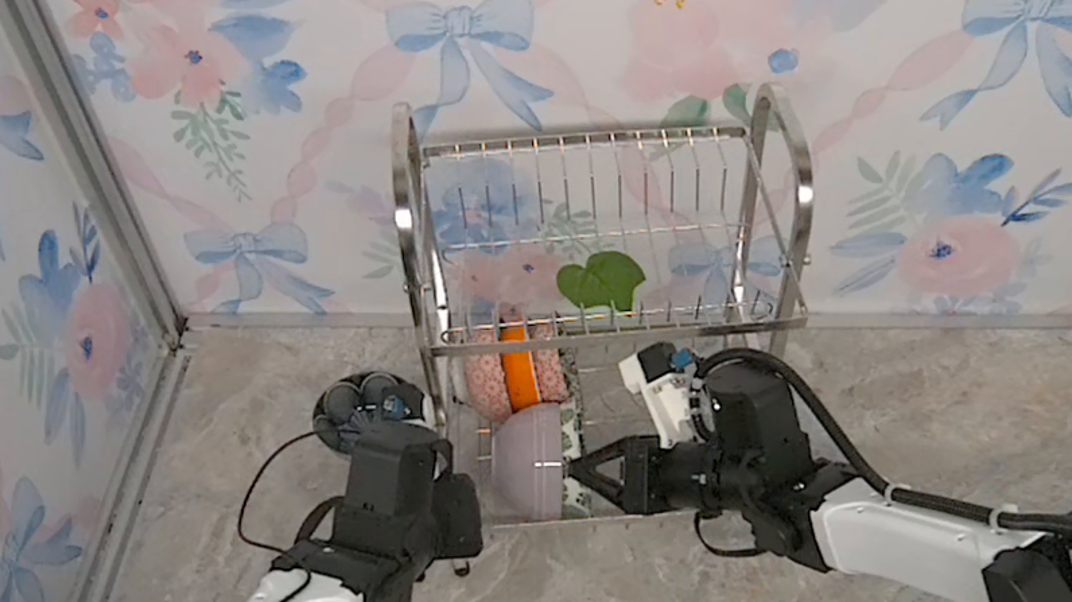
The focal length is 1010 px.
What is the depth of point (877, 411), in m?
1.15
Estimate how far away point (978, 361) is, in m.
1.20
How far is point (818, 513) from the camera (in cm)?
72.6
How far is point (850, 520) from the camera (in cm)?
70.3
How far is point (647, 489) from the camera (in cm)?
84.0
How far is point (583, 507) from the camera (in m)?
0.94
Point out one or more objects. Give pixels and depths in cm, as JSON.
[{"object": "green leaf rack ornament", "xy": [610, 279], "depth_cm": 88.5}]
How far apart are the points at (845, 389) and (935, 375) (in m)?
0.11
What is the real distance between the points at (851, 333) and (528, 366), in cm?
44.7
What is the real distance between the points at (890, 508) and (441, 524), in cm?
34.8
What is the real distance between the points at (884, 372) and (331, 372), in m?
0.65
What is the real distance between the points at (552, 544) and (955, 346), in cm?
55.6
